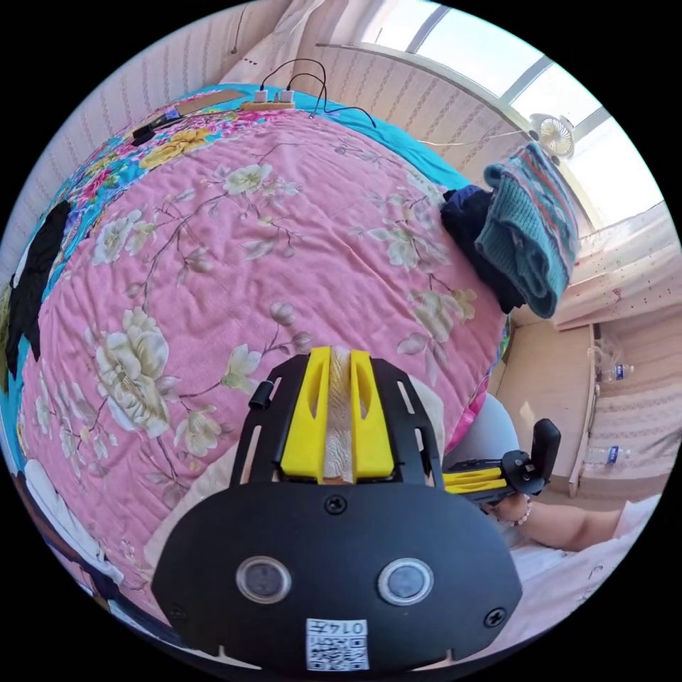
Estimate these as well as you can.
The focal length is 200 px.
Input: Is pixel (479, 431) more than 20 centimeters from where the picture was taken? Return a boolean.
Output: true
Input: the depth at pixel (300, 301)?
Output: around 27.2 centimeters
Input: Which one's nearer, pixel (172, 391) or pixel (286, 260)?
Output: pixel (172, 391)
